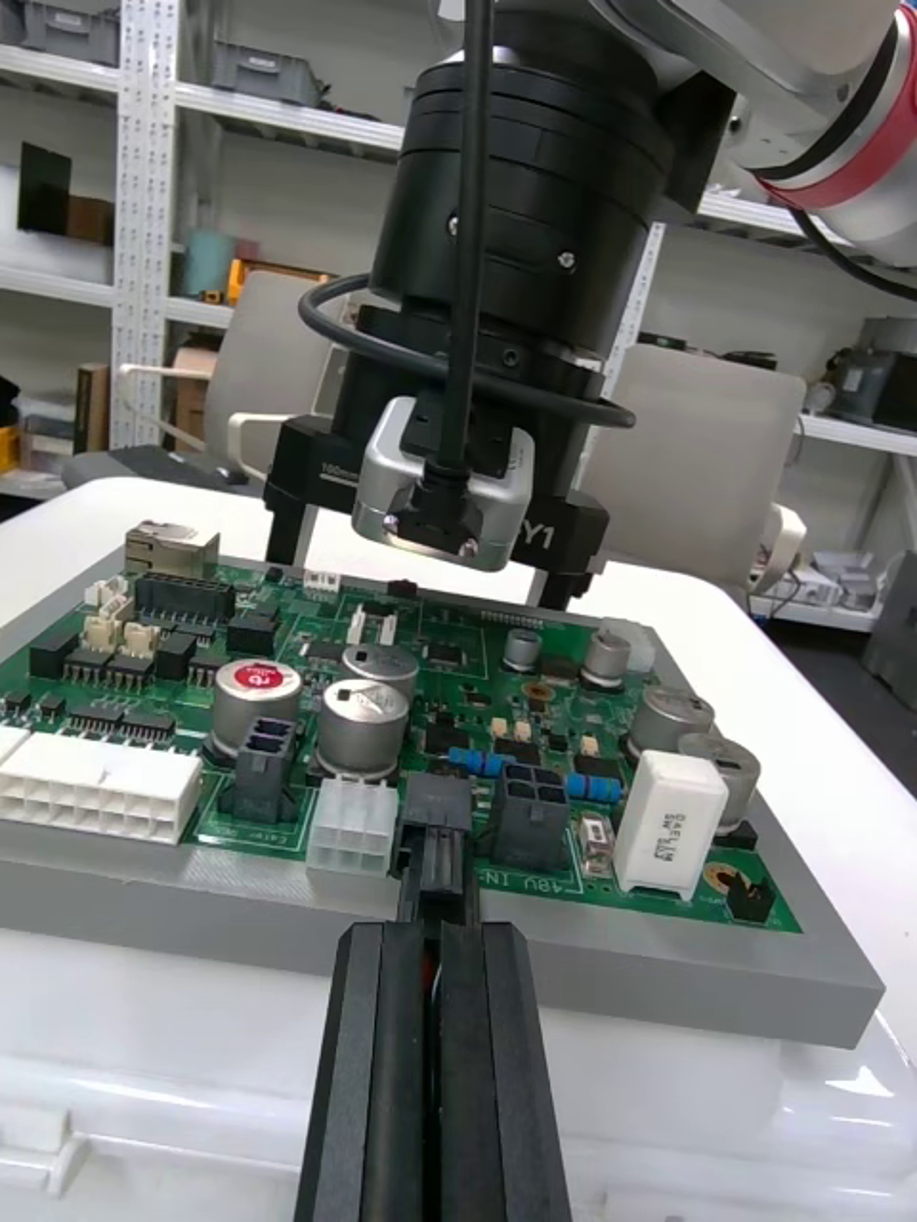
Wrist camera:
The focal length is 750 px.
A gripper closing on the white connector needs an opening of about 1.4 centimetres.
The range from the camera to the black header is 13.5 centimetres.
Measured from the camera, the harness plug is 12.2 centimetres away.
